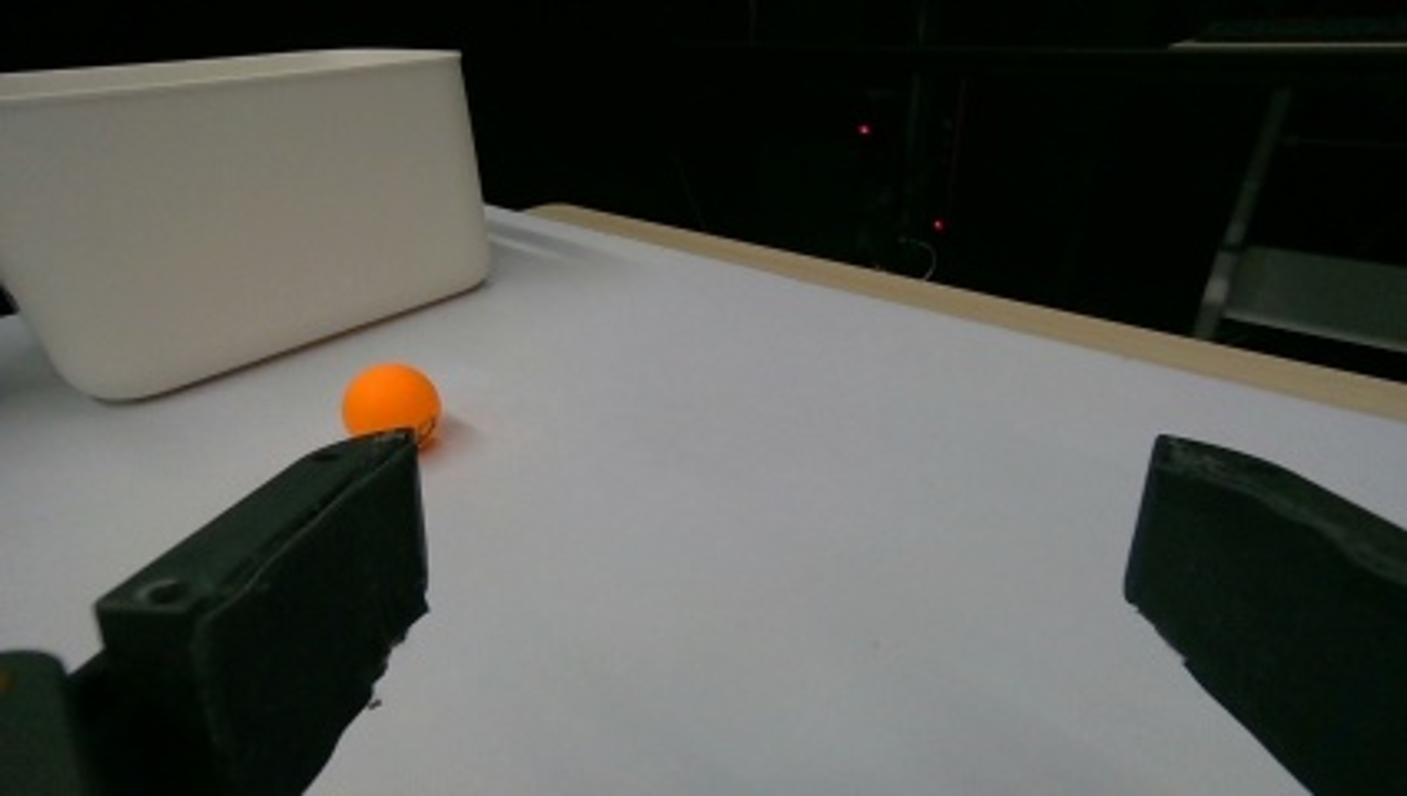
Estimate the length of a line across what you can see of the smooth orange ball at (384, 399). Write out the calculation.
Real span ≈ 3.7 cm
Opposite edges: (347, 394), (439, 407)
Span in pixels = √((439 − 347)² + (407 − 394)²) = 93 px
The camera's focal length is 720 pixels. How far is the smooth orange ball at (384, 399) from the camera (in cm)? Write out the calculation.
Depth = focal length × real span / span in pixels = 720 × 3.7 / 93 = 28.6 cm
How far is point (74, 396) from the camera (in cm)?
39.1
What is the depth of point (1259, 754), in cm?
18.4
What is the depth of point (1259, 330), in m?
1.555
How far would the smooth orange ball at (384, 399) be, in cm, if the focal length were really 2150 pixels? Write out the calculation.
Depth = focal length × real span / span in pixels = 2150 × 3.7 / 93 = 85.5 cm
